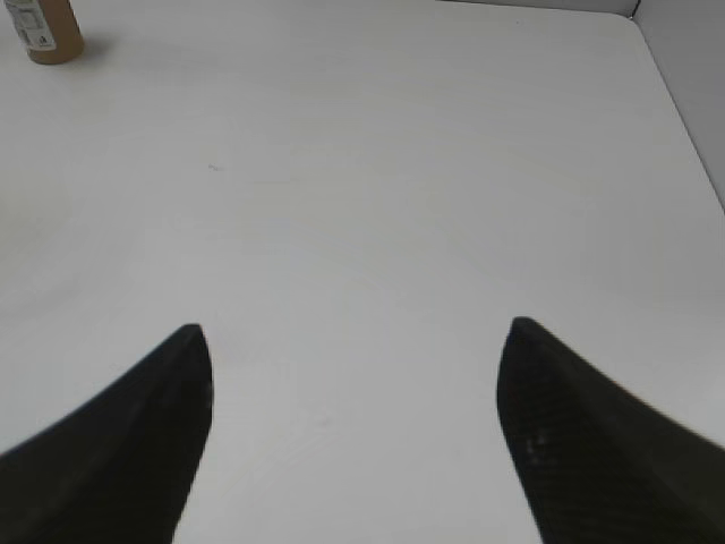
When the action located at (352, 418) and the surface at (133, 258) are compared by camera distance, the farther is the surface at (133, 258).
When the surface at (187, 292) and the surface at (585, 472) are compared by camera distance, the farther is the surface at (187, 292).
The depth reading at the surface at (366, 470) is three hundred millimetres.
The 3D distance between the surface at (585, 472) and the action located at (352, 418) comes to two hundred forty-five millimetres.
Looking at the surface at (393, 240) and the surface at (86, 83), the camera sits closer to the surface at (393, 240).
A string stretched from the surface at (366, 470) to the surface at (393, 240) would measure one hundred sixty-one millimetres.
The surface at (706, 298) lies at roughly three hundred seventy-nine millimetres from the camera.
